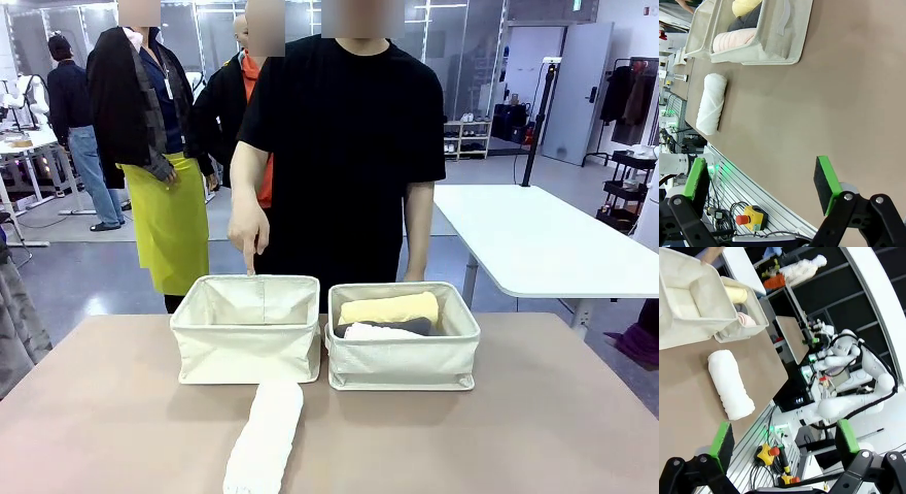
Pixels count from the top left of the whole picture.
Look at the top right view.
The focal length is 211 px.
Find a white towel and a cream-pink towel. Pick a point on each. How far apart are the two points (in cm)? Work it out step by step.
White towel: pixel (712, 104), depth ≈ 70.9 cm
Cream-pink towel: pixel (733, 39), depth ≈ 49.7 cm
Gap across the image ≈ 18.3 cm
Depth gap = 70.9 − 49.7 = 21.2 cm
Distance = √(gap across the image² + depth gap²) = √(18.3² + 21.2²) = 28.0 cm
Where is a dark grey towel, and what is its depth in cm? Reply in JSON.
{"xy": [741, 23], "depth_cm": 53.5}
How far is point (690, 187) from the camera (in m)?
0.11
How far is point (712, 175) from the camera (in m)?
1.08
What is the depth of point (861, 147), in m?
0.31
